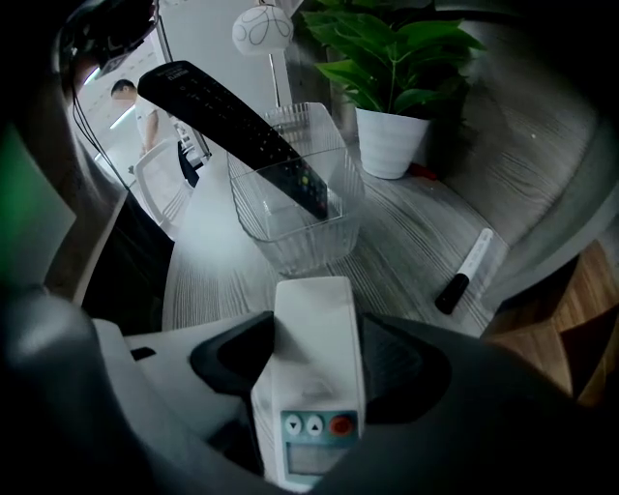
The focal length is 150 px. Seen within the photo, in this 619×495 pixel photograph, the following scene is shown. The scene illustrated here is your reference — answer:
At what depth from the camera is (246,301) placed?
123 mm

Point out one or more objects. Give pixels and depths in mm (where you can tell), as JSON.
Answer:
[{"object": "potted green plant", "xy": [392, 140], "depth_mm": 152}, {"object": "clear plastic container", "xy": [300, 218]}, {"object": "grey wooden desk", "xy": [406, 242], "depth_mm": 145}, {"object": "white remote control", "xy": [314, 377], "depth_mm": 69}, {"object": "long black remote", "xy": [232, 126]}, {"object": "black-and-white marker pen", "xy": [464, 271]}]

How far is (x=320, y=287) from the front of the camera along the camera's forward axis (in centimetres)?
9.7

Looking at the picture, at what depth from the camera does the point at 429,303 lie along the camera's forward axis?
0.347 feet

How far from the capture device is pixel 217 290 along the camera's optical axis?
5.20 inches

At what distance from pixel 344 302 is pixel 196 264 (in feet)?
0.590

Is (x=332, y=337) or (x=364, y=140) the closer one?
(x=332, y=337)

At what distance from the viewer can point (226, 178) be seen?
0.287m

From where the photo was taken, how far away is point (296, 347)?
0.262ft

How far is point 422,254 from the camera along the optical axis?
0.440 feet

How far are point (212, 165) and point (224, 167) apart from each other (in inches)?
3.28

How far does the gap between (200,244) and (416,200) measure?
31.5 cm

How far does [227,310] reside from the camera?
118 mm

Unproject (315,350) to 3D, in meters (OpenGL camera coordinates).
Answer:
(0.001, -0.067, -0.078)

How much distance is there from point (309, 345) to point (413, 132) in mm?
244

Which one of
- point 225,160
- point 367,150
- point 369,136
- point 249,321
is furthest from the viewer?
point 225,160

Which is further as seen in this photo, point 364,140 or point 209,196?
point 209,196

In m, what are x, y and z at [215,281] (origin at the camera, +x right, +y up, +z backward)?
(-0.108, -0.043, -0.138)
